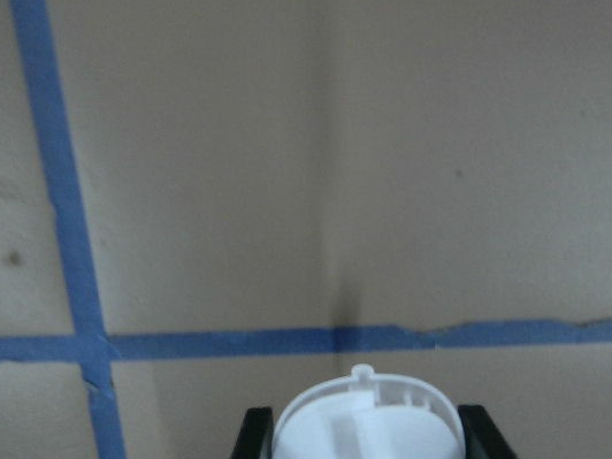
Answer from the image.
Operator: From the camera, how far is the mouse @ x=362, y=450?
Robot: The photo places the mouse @ x=362, y=450 at a depth of 0.136 meters.
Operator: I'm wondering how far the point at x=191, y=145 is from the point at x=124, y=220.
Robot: Straight-line distance, the point at x=124, y=220 to the point at x=191, y=145: 0.032 meters.
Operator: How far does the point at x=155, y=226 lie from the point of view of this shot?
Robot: In camera coordinates, the point at x=155, y=226 has a depth of 0.169 meters.
